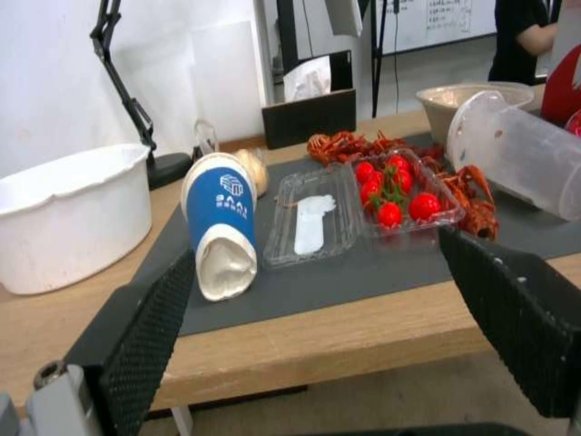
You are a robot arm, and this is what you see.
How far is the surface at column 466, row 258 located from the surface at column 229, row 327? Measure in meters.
Approximately 0.208 meters.
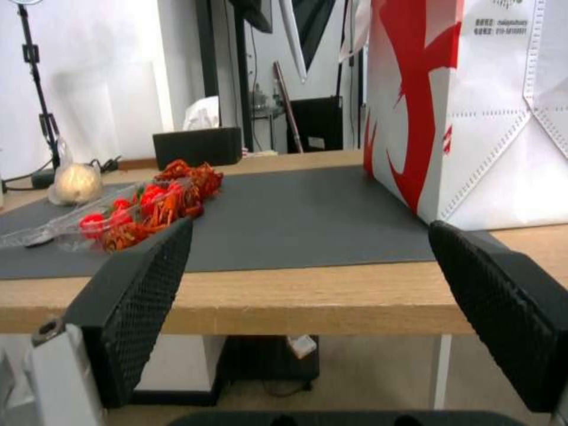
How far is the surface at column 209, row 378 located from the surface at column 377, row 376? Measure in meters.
Approximately 0.711 meters.
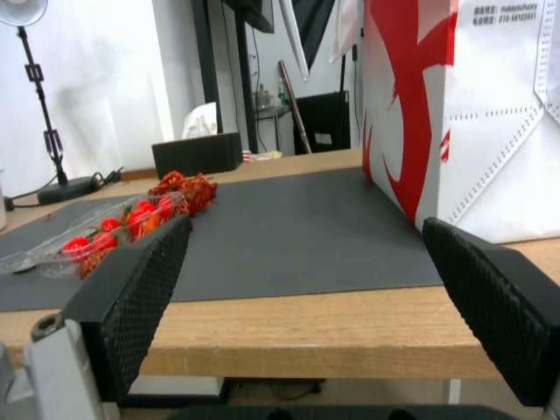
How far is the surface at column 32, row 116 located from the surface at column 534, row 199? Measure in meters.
Approximately 1.313 meters.
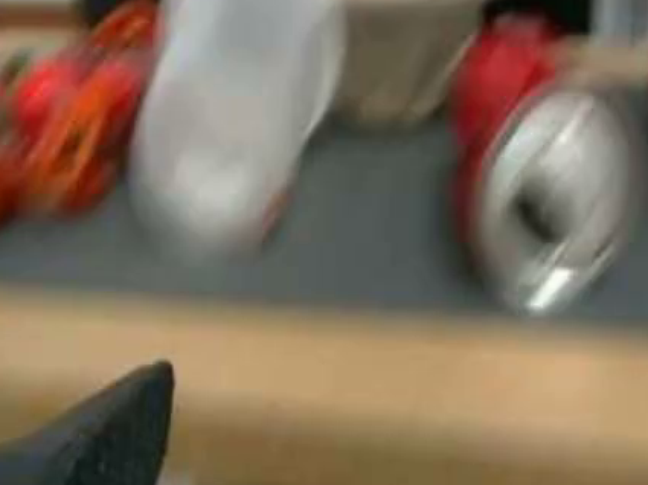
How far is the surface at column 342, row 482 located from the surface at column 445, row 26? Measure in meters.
Approximately 0.287 meters.
